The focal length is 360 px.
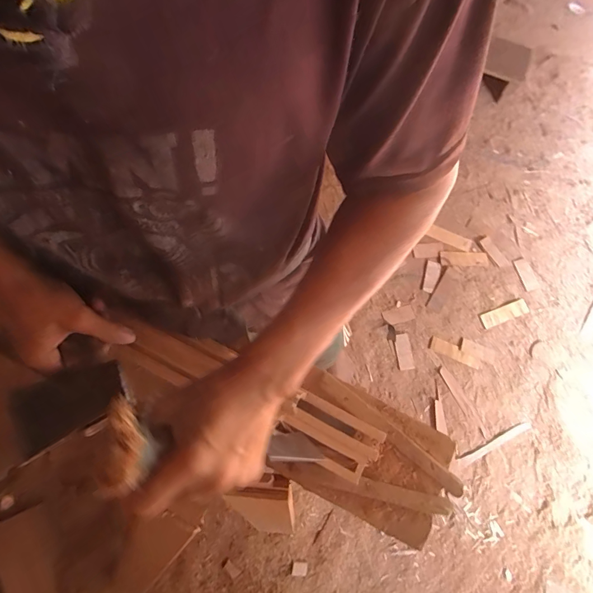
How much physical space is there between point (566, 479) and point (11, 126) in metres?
1.539

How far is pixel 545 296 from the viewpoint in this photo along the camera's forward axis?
1.361 meters

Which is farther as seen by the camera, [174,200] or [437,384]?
[437,384]

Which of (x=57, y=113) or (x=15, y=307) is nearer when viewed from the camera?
(x=57, y=113)

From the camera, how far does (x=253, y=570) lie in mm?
970

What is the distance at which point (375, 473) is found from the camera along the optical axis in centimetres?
50.5

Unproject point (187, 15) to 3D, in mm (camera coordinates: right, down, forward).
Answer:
(-41, -105, 134)

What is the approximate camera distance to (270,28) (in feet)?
0.486

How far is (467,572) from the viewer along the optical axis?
3.494 ft

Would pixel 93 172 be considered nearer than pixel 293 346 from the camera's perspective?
Yes

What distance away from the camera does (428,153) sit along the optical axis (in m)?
0.256

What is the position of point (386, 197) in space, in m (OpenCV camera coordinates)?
(0.072, -0.079, 0.286)

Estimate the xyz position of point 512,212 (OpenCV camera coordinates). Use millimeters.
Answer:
(883, -345, 1466)

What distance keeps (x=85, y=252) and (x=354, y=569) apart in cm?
116.1

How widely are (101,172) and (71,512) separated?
3.794 ft

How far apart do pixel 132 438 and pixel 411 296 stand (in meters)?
1.259

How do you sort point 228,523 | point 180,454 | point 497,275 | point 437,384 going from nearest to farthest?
point 180,454 → point 228,523 → point 437,384 → point 497,275

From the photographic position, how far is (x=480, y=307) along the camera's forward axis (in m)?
1.355

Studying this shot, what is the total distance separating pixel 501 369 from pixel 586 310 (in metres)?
0.397

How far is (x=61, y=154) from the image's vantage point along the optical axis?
0.180m

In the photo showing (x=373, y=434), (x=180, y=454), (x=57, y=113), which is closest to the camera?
(x=57, y=113)

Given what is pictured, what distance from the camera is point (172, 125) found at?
0.545ft

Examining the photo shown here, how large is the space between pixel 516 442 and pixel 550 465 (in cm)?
11.5
